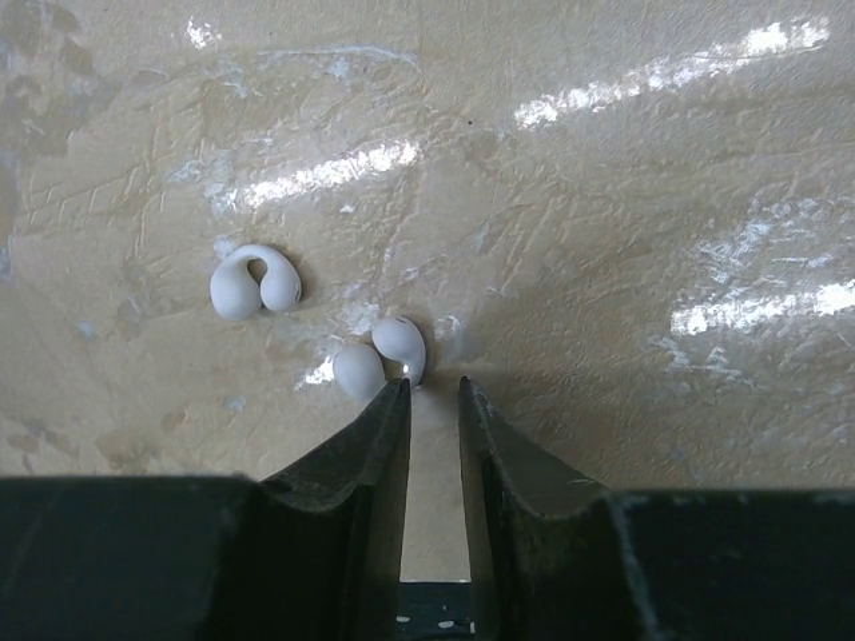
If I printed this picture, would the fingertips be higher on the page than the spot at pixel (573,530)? yes
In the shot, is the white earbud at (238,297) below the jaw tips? no
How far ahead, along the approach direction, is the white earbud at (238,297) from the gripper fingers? approximately 0.026 m
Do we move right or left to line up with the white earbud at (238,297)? left
